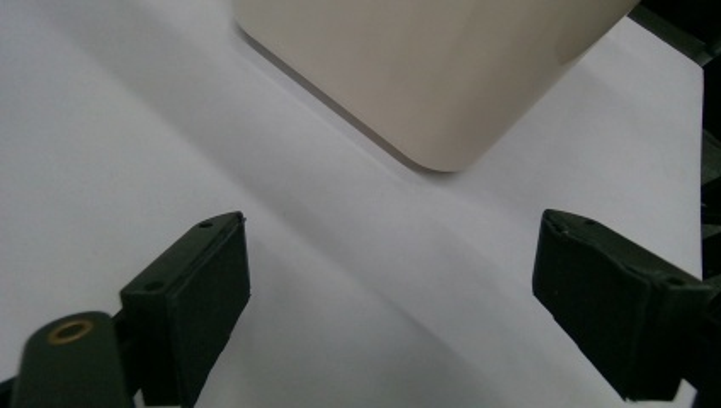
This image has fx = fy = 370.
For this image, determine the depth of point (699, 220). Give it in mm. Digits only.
215
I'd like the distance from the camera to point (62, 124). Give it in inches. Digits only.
4.6
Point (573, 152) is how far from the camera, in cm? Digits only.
20.8
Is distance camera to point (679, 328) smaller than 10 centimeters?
yes
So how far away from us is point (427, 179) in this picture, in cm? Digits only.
15.8
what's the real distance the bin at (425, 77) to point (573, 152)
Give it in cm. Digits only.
13.4
